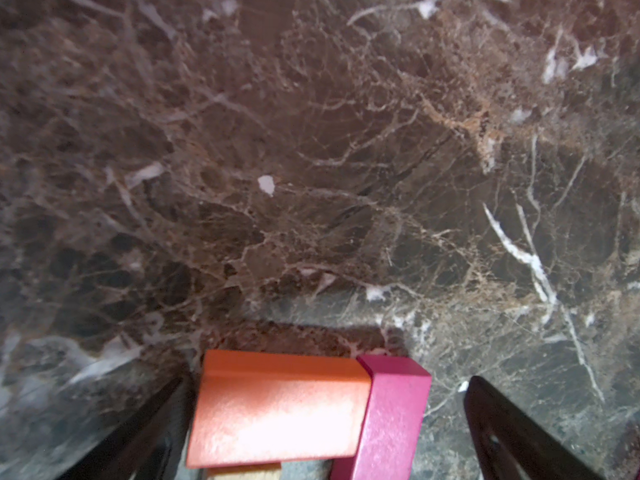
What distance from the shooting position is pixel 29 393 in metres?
0.086

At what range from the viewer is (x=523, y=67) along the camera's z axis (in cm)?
13.3

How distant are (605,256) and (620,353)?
7.0 cm

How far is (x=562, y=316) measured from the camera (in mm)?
164

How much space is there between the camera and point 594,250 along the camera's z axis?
0.167 meters

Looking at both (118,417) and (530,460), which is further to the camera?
(118,417)

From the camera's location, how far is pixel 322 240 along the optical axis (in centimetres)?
11.0

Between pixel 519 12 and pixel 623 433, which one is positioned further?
pixel 623 433

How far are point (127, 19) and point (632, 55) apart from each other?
10.08 inches

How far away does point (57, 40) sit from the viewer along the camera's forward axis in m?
0.078

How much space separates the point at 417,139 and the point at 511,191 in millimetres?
61

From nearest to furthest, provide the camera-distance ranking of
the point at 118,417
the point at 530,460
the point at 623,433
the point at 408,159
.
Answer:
1. the point at 530,460
2. the point at 118,417
3. the point at 408,159
4. the point at 623,433

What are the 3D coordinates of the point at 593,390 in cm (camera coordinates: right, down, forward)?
(17.9, 9.2, 18.3)

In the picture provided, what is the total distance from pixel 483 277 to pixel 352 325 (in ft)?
0.242

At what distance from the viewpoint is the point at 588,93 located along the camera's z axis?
15.1 cm

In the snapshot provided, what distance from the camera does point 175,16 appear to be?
0.281ft

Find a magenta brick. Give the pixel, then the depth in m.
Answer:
[391, 423], 0.112 m

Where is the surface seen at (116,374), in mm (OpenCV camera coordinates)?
(-65, 40, 92)
